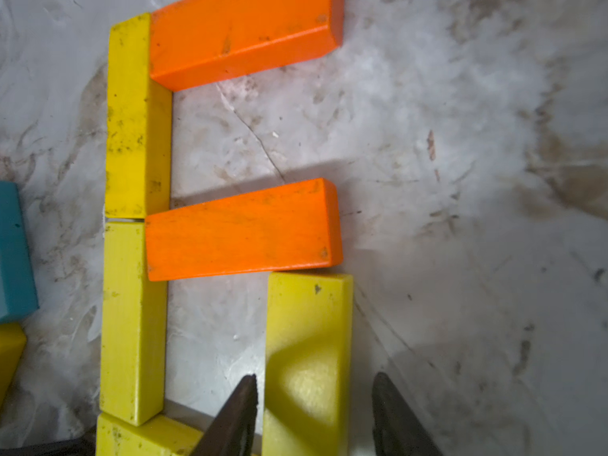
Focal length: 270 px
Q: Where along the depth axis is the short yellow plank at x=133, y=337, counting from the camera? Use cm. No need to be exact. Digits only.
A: 12
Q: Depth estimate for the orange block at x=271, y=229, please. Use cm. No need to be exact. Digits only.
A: 10
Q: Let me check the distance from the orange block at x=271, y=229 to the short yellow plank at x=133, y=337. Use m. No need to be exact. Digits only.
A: 0.09
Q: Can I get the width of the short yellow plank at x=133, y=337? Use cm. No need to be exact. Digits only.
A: 3
